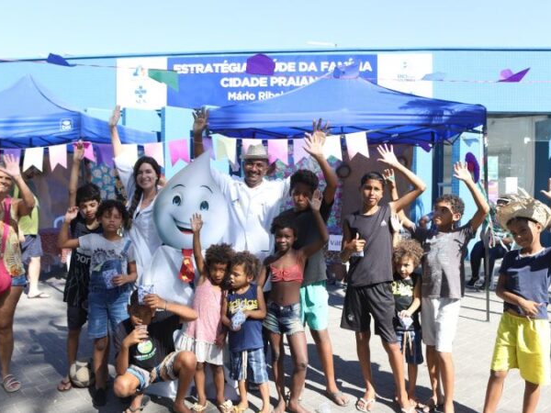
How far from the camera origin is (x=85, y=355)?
460 centimetres

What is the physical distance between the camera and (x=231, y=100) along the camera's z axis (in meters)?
11.3

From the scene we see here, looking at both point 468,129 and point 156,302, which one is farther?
point 468,129

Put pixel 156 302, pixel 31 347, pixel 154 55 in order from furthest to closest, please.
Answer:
1. pixel 154 55
2. pixel 31 347
3. pixel 156 302

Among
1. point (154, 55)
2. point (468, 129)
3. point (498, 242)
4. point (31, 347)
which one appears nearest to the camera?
point (31, 347)

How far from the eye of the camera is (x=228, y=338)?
11.7ft

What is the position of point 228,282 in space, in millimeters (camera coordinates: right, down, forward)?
(-302, 484, 3379)

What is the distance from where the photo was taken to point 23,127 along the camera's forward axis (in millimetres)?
7109

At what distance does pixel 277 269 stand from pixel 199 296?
0.54 metres

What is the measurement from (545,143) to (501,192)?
1271 mm

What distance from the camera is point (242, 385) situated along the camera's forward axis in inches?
138

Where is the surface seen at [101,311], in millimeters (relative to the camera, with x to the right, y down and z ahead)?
(-1206, 728, 3651)

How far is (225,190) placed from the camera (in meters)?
3.80

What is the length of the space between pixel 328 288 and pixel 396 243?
13.6 feet

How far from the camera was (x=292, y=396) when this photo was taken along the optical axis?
3.52 m

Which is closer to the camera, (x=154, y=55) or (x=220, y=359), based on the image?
(x=220, y=359)

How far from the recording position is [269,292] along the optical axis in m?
3.59

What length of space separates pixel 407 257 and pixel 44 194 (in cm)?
792

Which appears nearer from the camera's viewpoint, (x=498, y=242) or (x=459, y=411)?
(x=459, y=411)

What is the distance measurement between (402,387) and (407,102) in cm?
344

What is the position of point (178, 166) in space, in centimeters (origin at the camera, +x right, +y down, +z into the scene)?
(-202, -83, 1101)

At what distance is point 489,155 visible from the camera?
11071 mm

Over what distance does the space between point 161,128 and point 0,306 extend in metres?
7.28
